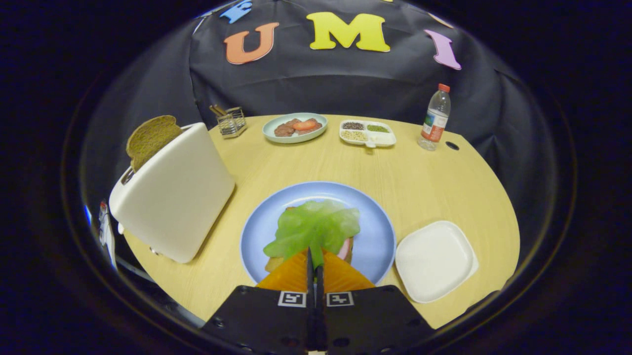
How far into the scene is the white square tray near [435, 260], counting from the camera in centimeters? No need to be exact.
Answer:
15 centimetres.
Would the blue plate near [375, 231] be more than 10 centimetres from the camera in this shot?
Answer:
Yep.
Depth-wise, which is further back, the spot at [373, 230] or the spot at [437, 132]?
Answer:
The spot at [437, 132].
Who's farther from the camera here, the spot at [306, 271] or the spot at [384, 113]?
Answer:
The spot at [384, 113].
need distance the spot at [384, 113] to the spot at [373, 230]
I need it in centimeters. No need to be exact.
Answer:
68 centimetres.
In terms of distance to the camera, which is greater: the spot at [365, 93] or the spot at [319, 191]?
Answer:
The spot at [365, 93].
